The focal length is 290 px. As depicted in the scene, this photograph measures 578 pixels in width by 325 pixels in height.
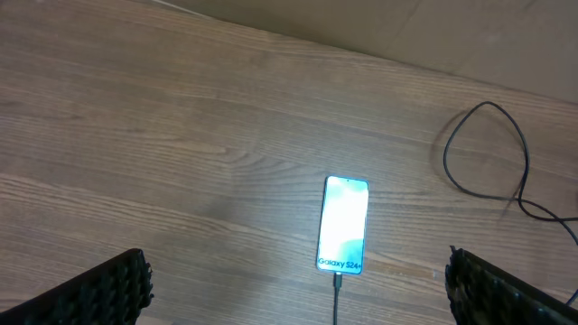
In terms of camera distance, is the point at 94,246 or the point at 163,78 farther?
the point at 163,78

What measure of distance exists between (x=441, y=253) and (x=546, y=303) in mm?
509

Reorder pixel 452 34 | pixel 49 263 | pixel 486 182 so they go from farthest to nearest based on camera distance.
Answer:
pixel 486 182 → pixel 452 34 → pixel 49 263

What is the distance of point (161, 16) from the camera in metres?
0.56

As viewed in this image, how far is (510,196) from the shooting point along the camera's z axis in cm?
54.3

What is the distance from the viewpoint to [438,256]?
50.3 cm

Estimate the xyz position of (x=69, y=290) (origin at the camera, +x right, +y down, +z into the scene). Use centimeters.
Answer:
(-5.2, 3.0, 6.9)

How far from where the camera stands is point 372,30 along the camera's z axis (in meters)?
0.53

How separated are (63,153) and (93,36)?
0.23 meters

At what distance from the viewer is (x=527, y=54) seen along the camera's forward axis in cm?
50.7

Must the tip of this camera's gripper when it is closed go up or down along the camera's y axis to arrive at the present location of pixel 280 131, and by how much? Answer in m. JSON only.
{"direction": "up", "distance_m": 0.091}

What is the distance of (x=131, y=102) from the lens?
1.696ft

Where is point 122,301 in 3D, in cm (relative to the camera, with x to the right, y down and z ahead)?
(-4.9, 4.1, 8.5)

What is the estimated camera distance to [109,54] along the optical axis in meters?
0.54

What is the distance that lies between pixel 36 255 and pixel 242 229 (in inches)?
12.35

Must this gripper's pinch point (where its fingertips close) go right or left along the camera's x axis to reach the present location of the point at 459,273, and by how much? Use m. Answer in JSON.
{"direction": "right", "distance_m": 0.050}

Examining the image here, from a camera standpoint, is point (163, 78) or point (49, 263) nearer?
point (49, 263)

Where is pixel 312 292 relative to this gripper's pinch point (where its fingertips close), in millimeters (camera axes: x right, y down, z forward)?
(36, 175, 374)

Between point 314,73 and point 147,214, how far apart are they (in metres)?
0.39

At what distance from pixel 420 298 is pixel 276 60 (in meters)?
0.49

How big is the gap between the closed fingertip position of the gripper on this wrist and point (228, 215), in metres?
0.41

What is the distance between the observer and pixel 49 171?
0.48 metres

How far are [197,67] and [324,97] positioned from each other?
244 mm

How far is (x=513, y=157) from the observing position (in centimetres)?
56.4

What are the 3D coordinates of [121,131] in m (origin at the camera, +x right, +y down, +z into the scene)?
(-0.290, -0.055, 0.503)

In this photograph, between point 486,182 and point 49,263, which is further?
point 486,182

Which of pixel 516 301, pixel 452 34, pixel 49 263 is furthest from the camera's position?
pixel 452 34
